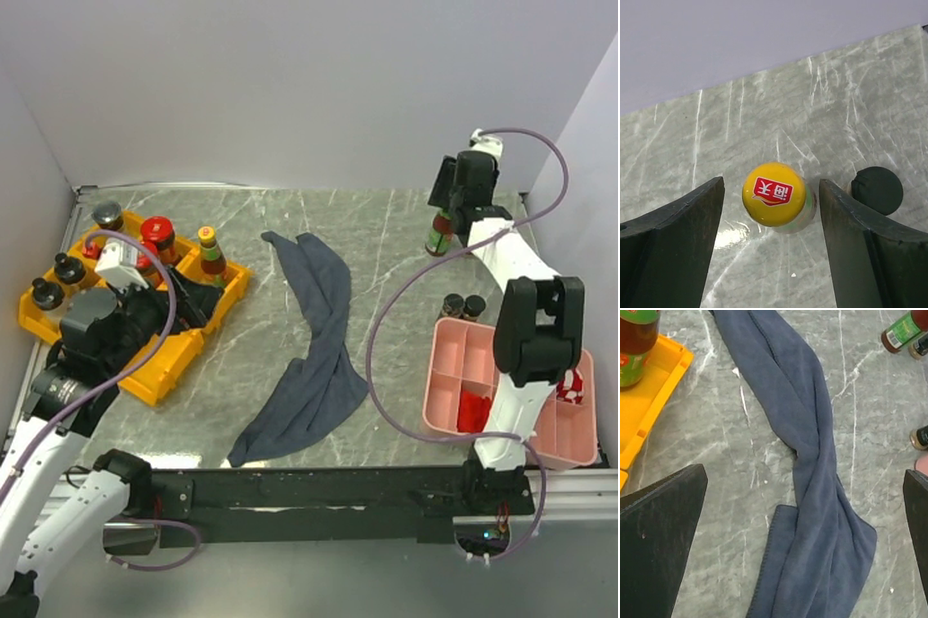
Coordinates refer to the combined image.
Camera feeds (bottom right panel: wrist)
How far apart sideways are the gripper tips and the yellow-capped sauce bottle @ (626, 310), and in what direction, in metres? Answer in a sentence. The side-to-side move that centers the gripper on the yellow-capped sauce bottle @ (626, 310) is 0.151m left.
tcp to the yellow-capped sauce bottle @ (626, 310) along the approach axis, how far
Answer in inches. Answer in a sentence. Measured along the approach axis, the fingertips are short of the yellow-capped sauce bottle @ (626, 310) by 6.7in.
